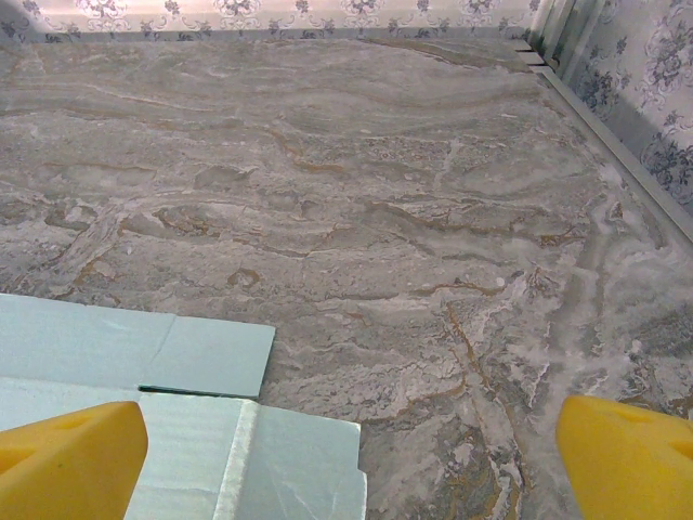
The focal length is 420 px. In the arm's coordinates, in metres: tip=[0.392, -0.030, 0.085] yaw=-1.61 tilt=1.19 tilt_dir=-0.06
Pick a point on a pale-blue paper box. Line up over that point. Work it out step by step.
Pale-blue paper box: at (130, 358)
Going straight down, the gripper lands at: (345, 499)
Gap right in the image: about -0.088 m
Gap up in the image: about 0.052 m
Image right, in the arm's axes = (cos(yaw), sin(yaw)) = (cos(-1.61), sin(-1.61)) = (-0.039, -0.999)
Image up, in the arm's axes = (-sin(yaw), cos(yaw)) = (0.999, -0.039)
Move = gap right * image right + gap up * image up = -0.088 * (-0.039, -0.999) + 0.052 * (0.999, -0.039) = (0.055, 0.086) m
Goal = tip + move = (0.392, -0.030) + (0.055, 0.086) = (0.447, 0.056) m
Distance to move = sqrt(0.055^2 + 0.086^2) = 0.102 m
Lined up already (within 0.02 m)? 0.102 >= 0.02, so no
